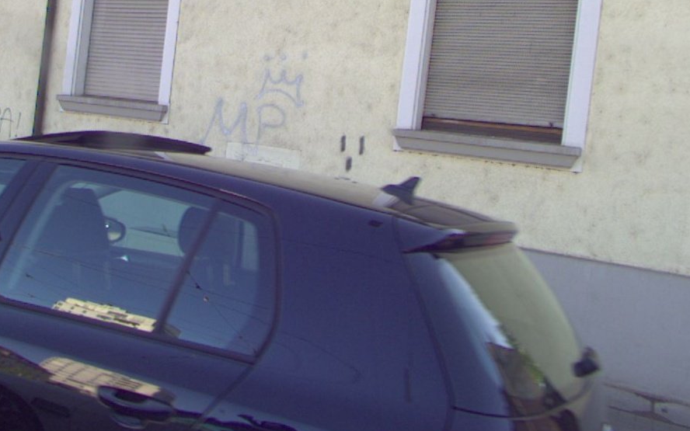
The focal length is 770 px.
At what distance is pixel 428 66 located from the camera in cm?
700

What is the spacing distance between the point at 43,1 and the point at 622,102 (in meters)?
6.26

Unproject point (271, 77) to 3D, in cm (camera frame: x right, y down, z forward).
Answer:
(-72, -130, 743)

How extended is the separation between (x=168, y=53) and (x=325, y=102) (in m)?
1.89

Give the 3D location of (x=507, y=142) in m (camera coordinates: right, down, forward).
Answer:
(1.28, -0.58, 6.52)

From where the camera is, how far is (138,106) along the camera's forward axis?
25.8ft

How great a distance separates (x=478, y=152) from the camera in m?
6.66

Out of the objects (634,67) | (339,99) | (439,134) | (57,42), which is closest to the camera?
(634,67)

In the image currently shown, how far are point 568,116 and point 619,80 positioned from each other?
456 mm

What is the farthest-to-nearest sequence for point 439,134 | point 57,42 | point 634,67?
point 57,42
point 439,134
point 634,67

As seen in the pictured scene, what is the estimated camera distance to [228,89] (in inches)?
300

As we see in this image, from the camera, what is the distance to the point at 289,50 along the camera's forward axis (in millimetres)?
7363

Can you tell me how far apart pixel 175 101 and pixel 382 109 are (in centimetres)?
225

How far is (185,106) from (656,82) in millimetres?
4278

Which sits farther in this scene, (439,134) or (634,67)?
(439,134)

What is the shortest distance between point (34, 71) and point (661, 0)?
21.3 ft

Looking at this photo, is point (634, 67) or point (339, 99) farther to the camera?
point (339, 99)

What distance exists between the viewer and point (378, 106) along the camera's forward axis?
7.08 m

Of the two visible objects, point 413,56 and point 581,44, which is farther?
point 413,56

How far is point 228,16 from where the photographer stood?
24.9 feet

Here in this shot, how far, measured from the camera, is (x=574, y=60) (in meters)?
6.45

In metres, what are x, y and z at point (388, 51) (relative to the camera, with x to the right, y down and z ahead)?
(0.38, -1.42, 6.99)

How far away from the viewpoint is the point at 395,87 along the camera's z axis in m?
7.00
